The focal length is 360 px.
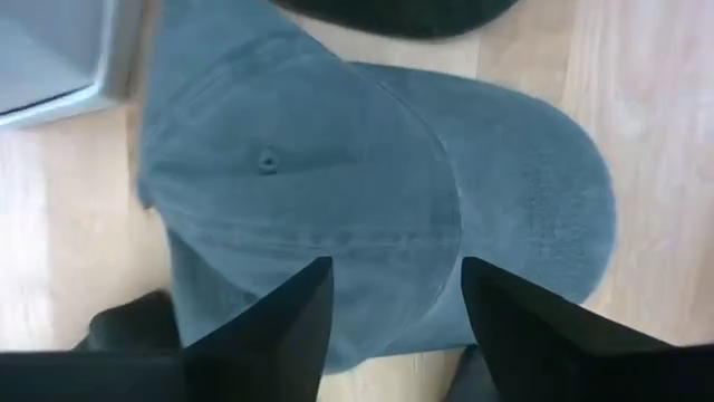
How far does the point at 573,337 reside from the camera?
59mm

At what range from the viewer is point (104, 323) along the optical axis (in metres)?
0.17

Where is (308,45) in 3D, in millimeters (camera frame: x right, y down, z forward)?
(-17, -53, 120)

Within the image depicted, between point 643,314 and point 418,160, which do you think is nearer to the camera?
point 418,160

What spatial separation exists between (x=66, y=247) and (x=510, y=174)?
0.794 ft

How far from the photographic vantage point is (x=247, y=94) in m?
0.12

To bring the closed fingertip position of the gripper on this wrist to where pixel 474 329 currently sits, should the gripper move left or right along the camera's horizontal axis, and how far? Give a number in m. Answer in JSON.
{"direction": "right", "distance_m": 0.021}

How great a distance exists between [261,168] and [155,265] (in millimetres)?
126

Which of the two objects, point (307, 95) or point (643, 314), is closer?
point (307, 95)

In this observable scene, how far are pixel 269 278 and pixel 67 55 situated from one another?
12.3 centimetres

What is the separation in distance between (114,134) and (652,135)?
0.952 feet

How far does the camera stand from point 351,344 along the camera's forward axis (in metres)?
0.14

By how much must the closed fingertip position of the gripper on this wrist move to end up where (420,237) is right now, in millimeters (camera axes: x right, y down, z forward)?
(13, -7, 29)

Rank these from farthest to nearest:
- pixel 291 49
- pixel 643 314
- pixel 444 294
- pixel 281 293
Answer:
pixel 643 314 > pixel 444 294 > pixel 291 49 > pixel 281 293

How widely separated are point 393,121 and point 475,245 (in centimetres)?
6.6

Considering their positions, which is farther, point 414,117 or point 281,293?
point 414,117

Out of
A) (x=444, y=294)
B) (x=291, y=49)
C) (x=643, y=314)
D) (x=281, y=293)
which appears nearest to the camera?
(x=281, y=293)

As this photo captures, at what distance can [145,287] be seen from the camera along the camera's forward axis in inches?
8.21

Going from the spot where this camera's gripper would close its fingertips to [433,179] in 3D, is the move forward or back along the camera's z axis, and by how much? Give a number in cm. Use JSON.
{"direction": "forward", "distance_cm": 2.8}

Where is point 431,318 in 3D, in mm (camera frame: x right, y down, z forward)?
(33, 53, 169)

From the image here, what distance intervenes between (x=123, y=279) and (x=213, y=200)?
4.95 inches

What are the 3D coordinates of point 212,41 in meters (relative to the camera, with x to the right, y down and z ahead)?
(-0.049, -0.054, 0.118)

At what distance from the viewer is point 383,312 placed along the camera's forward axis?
142 mm

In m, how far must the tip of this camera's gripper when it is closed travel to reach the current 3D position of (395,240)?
0.03

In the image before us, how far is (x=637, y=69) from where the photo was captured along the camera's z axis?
18.6 cm

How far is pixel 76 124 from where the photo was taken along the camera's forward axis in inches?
7.62

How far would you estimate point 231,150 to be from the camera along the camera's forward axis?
0.12 metres
